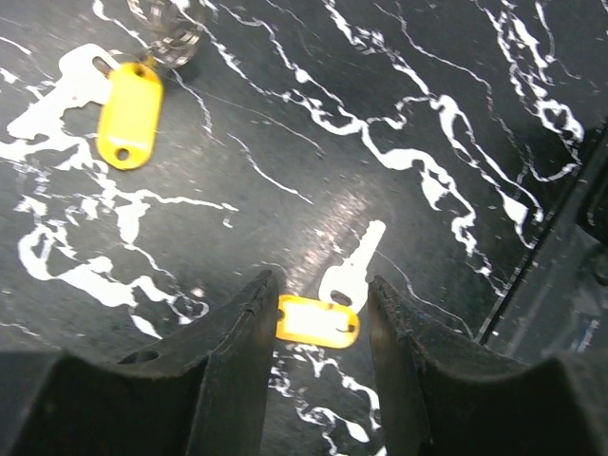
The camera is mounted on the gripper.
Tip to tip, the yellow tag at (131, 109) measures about 2.0 in.
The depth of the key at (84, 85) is 7.2 in.
